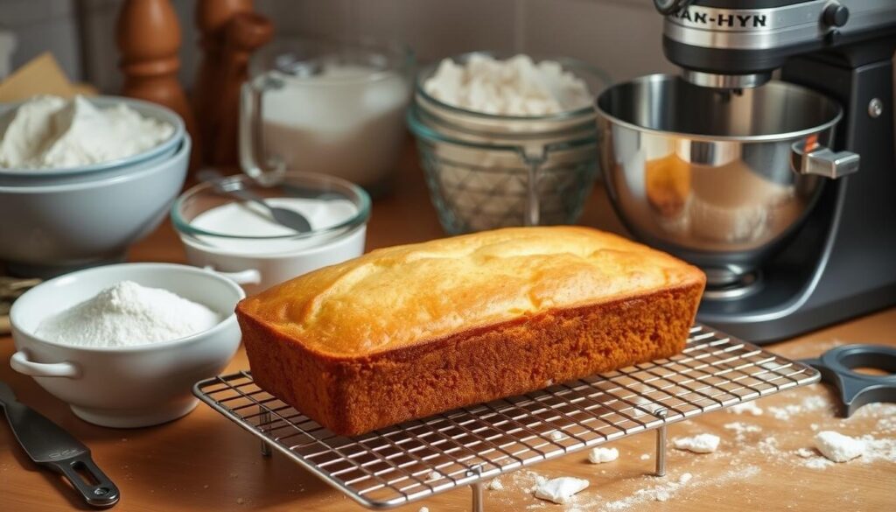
Can you estimate how wide the stainless steel mixer bowl at pixel <711, 166> actually is?

The real-world width of the stainless steel mixer bowl at pixel <711, 166> is close to 0.18 m.

What's the actual width across the white ceramic bowl at pixel <132, 367>?

To fit around the white ceramic bowl at pixel <132, 367>, the fingers should spread 0.12 m.

Could you tell me whether the glass bowl at pixel <506, 159> would fit into a gap 0.1 m wide? Return a boolean.

False

Identify the one closer to the camera: the glass bowl at pixel <506, 159> or the white ceramic bowl at pixel <132, 367>.

Of the glass bowl at pixel <506, 159> and the white ceramic bowl at pixel <132, 367>, the lower depth value goes to the white ceramic bowl.

Looking at this photo, what's the depth of the stainless steel mixer bowl at pixel <711, 166>?

The stainless steel mixer bowl at pixel <711, 166> appears at a camera distance of 1.44 m.

